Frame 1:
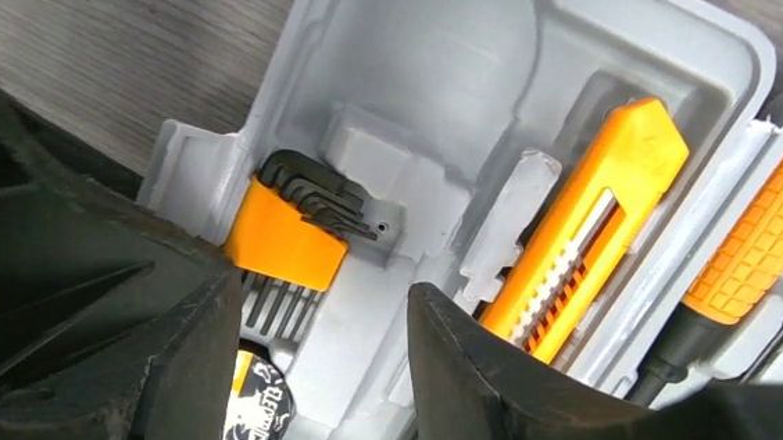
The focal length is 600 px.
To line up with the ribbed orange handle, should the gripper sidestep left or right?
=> right
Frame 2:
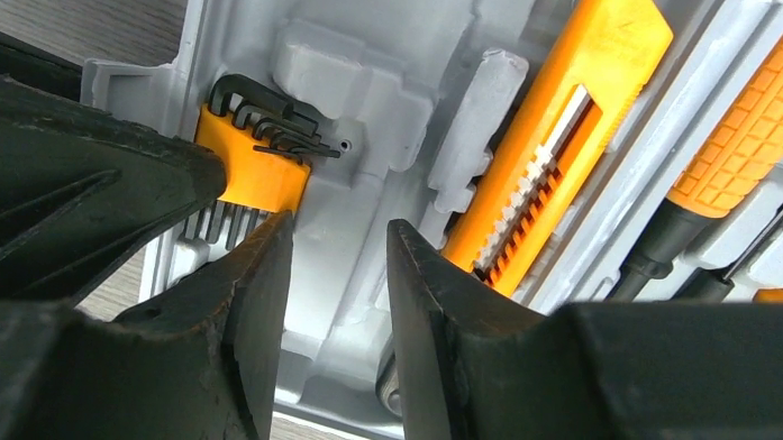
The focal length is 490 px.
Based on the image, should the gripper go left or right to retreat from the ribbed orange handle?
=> left
